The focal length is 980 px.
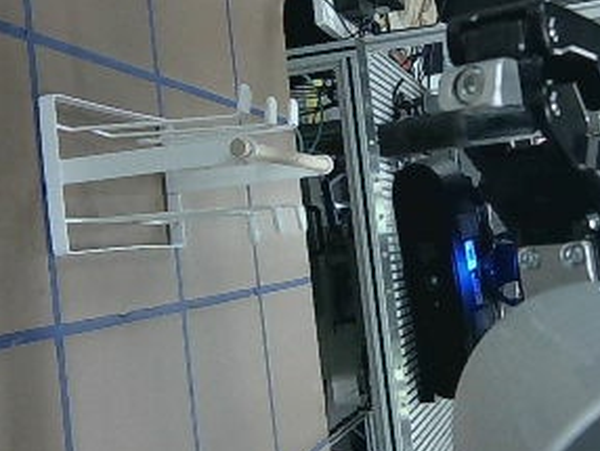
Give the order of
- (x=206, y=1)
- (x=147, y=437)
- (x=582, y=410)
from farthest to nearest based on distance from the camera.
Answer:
1. (x=206, y=1)
2. (x=147, y=437)
3. (x=582, y=410)

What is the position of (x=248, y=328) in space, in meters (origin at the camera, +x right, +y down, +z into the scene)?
(-0.059, 0.120, 1.176)

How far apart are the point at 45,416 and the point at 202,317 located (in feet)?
1.006

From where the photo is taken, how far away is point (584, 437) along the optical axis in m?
0.216

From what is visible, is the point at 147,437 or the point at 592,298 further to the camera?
the point at 147,437

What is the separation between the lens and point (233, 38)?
48.20 inches

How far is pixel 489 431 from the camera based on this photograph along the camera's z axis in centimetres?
15.8

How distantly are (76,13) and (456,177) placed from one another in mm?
606

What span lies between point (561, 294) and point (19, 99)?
2.107 ft

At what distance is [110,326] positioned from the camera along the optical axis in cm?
86.6

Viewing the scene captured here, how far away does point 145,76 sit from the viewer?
977 mm

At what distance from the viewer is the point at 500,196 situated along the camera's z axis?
12.25 inches

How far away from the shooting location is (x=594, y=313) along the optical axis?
0.170 metres

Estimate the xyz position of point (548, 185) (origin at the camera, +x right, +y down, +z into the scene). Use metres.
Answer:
(0.077, -0.012, 0.300)

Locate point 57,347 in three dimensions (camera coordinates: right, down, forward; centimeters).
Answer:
(-18.5, 9.3, 78.4)

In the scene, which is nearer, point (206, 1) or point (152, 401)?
point (152, 401)

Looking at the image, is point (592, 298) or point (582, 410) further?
point (592, 298)

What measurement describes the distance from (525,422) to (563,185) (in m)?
0.164

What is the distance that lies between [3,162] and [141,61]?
10.38 inches

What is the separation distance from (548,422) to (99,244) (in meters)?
0.748

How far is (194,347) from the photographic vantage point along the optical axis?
3.363 feet

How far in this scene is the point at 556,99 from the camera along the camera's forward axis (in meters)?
0.293

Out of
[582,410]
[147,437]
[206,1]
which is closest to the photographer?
[582,410]
